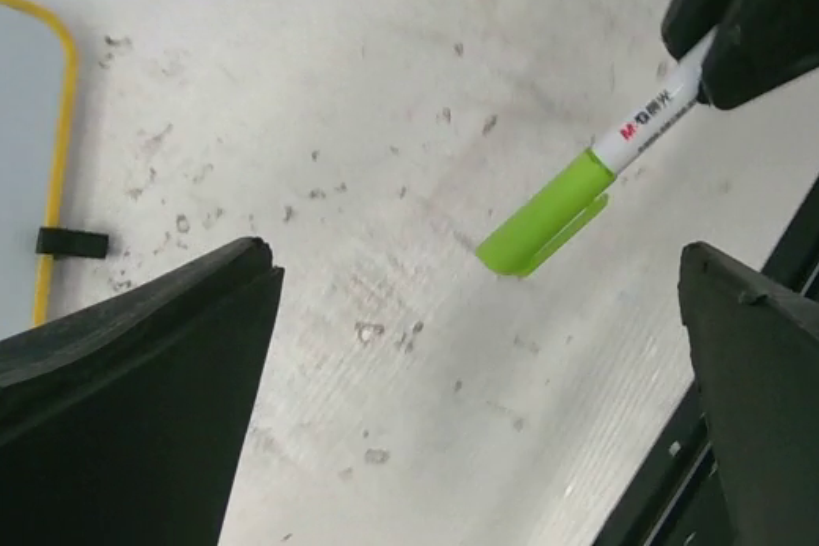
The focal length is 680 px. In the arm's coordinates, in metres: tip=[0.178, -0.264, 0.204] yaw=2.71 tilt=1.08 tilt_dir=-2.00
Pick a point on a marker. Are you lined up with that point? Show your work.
Marker: at (567, 200)
Where the gripper would land if it went straight down: (478, 263)
Error right in the image ~ 0.022 m
Error up in the image ~ 0.016 m
Image right, in the arm's axes = (cos(yaw), sin(yaw)) = (cos(2.71), sin(2.71)) = (-0.908, 0.418)
Image up, in the arm's axes = (-sin(yaw), cos(yaw)) = (-0.418, -0.908)
Move = error right * image right + error up * image up = 0.022 * (-0.908, 0.418) + 0.016 * (-0.418, -0.908) = (-0.027, -0.005) m
Target = tip + move = (0.178, -0.264) + (-0.027, -0.005) = (0.151, -0.269) m
Length of the move = sqrt((-0.027)**2 + (-0.005)**2) = 0.027 m
Lined up (within 0.02 m)? 0.027 >= 0.02, so no
